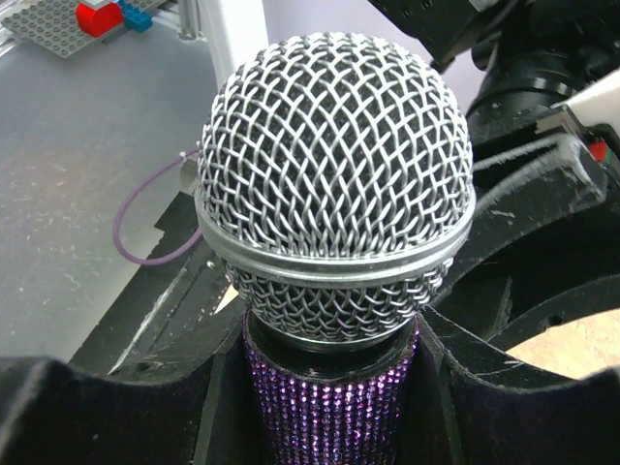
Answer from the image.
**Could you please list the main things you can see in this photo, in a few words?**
Microphone, black gripper fingers, toy bricks, grey baseplate, thin purple loop, black equipment, grey surface.

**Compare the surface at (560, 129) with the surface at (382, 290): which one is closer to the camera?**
The surface at (382, 290).

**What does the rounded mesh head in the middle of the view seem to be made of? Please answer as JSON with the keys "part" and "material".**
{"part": "rounded mesh head", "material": "metal"}

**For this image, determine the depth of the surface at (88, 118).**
651 millimeters.

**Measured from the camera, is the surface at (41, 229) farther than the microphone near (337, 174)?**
Yes.

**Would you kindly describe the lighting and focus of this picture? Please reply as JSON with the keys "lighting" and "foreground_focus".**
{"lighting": "bright", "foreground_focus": "sharp"}

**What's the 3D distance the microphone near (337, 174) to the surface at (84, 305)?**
528 millimeters.

